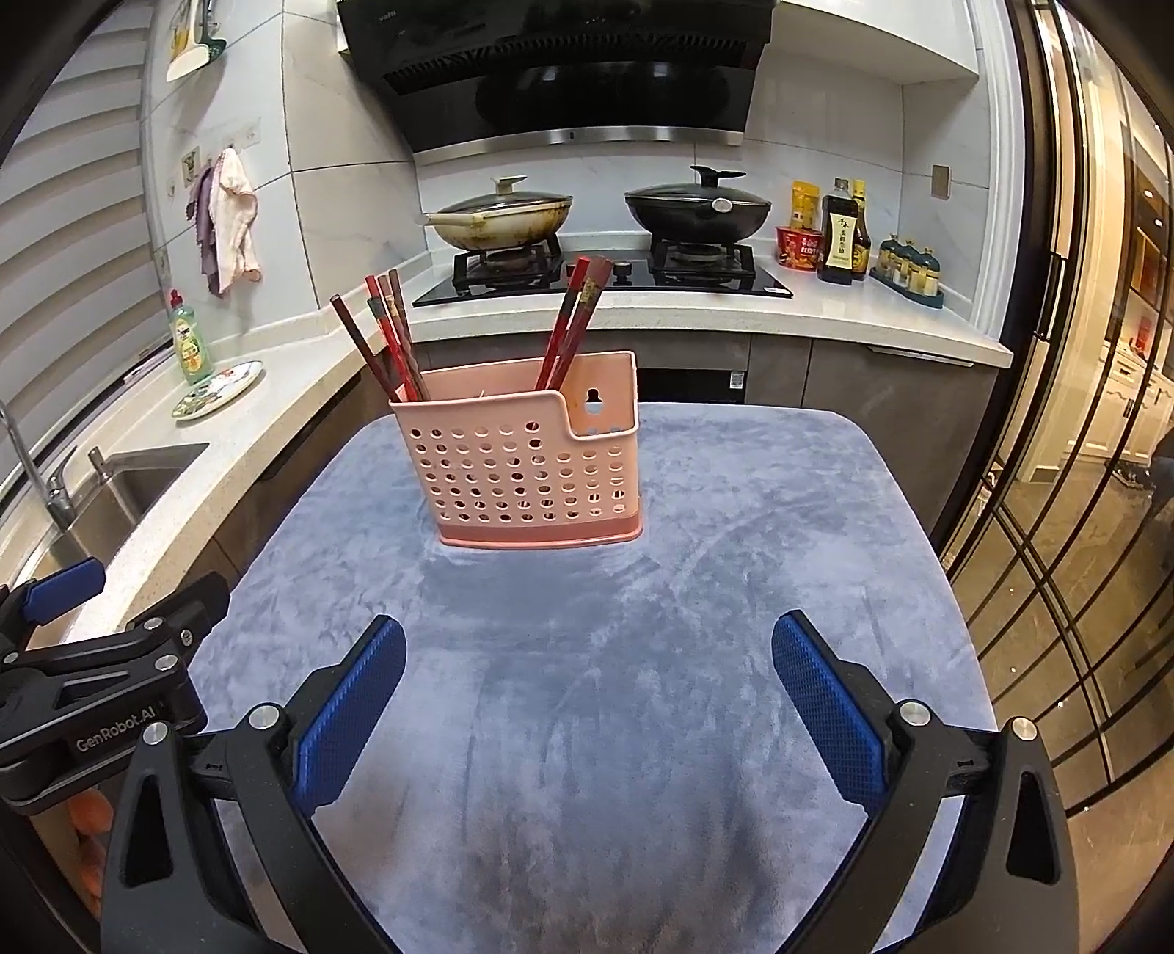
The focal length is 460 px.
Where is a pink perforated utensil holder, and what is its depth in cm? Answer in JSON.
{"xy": [519, 468], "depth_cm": 33.9}
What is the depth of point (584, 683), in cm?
28.6
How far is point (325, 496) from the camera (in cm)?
47.3
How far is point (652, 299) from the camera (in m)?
0.74
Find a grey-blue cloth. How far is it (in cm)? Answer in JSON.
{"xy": [588, 763], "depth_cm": 24.1}
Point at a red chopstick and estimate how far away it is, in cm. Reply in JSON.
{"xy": [580, 266], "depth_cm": 26.5}
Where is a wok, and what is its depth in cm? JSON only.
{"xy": [711, 213], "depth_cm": 73.3}
